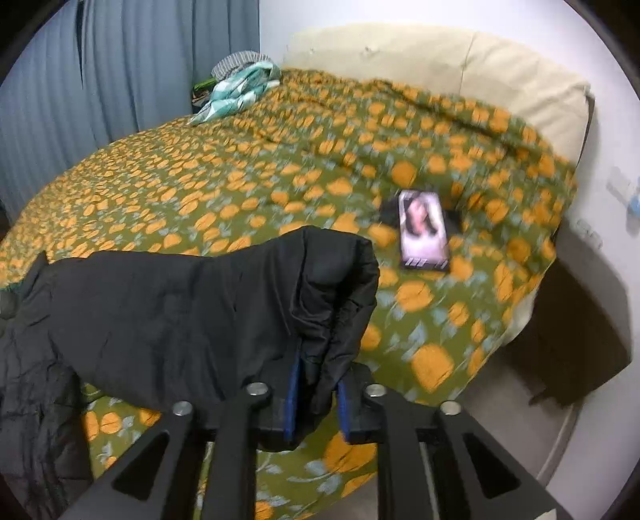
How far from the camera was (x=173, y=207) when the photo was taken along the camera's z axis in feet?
1.650

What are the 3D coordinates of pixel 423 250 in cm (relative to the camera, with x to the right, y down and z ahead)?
(18.9, -4.4, 39.5)

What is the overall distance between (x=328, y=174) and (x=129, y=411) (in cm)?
61.0

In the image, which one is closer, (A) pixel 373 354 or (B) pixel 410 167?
(A) pixel 373 354

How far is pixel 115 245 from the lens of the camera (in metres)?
0.401

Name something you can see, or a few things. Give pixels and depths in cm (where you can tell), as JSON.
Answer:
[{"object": "phone", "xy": [423, 230], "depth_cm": 41.4}, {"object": "bed", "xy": [240, 168], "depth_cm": 63.2}, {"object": "sleeve", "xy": [200, 312]}, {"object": "jacket", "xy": [32, 400]}, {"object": "cream pillow", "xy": [460, 64]}]

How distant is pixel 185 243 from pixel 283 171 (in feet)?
1.051

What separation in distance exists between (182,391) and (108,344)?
0.150 meters

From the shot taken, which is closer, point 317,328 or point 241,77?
point 317,328

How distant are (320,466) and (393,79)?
1.172 meters

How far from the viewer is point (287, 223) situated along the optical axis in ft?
1.467

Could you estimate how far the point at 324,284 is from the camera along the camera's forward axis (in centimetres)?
10.4

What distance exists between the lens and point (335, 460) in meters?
0.205

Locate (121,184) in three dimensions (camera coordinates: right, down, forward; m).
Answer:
(-0.699, -0.333, 0.643)

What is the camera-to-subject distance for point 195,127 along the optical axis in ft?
3.459

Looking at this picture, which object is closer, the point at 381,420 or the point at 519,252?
the point at 381,420

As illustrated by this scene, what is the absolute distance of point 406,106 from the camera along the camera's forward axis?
0.664 metres

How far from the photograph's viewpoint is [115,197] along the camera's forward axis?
1.882ft
